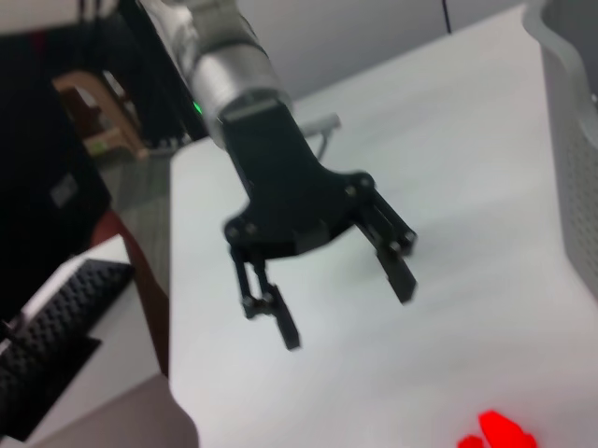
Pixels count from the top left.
need distance the red block at [495, 430] to the spot at pixel [163, 375]
A: 0.508 m B: 0.308 m
Answer: A
need distance the spot at pixel [3, 66] to the spot at pixel [510, 131]
A: 0.895 m B: 0.618 m C: 1.297 m D: 0.427 m
Answer: B
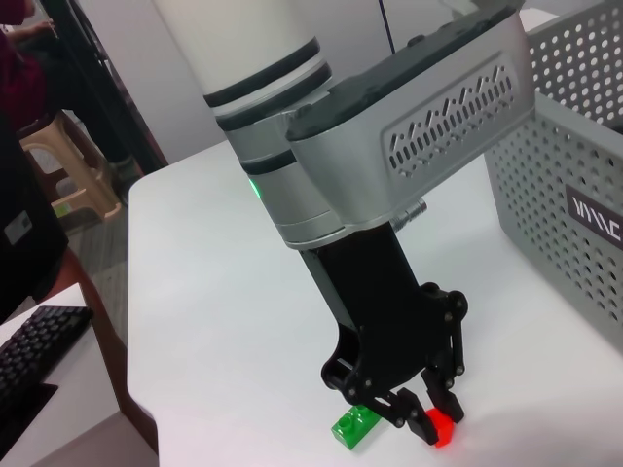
need distance the green block at [352, 427] to the small red block at [439, 429]
A: 0.028 m B: 0.054 m
Answer: B
need distance the spot at pixel [403, 274] to the spot at pixel [522, 206]
A: 0.157 m B: 0.104 m
Answer: A
